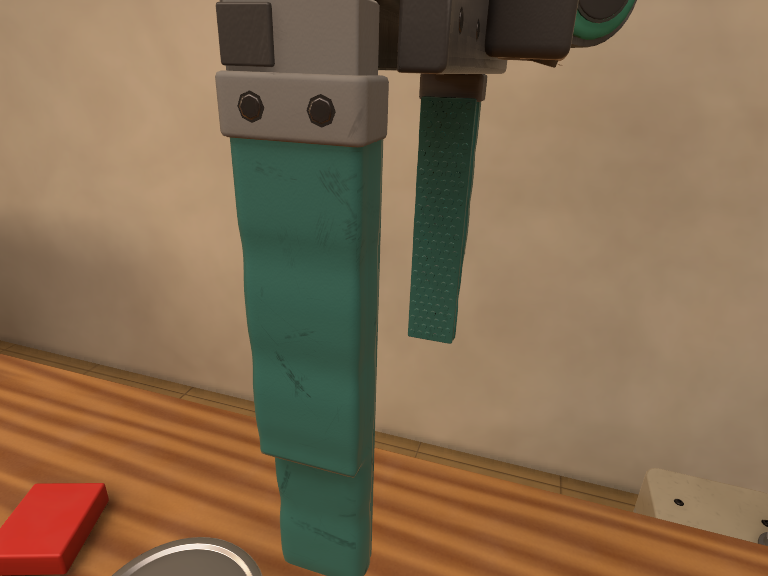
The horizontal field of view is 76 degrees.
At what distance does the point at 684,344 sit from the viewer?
4.208ft

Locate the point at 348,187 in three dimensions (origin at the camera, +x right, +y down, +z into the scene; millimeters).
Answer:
(-6, -17, 86)

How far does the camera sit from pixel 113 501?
0.37 m

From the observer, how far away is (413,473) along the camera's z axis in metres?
0.40

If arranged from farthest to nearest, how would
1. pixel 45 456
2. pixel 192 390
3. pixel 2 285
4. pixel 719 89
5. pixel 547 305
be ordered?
pixel 2 285 → pixel 192 390 → pixel 547 305 → pixel 719 89 → pixel 45 456

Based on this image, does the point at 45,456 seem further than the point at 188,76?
No

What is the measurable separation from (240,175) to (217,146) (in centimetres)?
151.6

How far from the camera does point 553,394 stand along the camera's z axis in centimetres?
145.2

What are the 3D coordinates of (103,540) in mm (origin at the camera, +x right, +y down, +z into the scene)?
(-191, 172, 337)

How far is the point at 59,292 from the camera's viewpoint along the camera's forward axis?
1932 mm

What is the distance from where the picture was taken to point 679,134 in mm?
1110

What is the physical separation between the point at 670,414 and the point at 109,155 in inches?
73.55

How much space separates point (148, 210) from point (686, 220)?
1574mm

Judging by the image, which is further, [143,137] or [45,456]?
[143,137]

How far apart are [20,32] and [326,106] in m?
1.98

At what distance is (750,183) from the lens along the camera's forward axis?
110.4cm

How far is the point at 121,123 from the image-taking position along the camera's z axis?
1.55 meters

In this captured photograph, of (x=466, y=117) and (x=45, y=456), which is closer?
(x=466, y=117)

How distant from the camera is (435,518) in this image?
0.36 meters

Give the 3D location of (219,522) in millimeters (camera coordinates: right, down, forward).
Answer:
(-117, 167, 353)

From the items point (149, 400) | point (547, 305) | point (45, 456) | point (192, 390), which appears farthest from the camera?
point (192, 390)

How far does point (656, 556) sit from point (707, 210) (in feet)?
3.45

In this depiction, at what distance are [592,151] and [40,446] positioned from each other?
3.882 ft
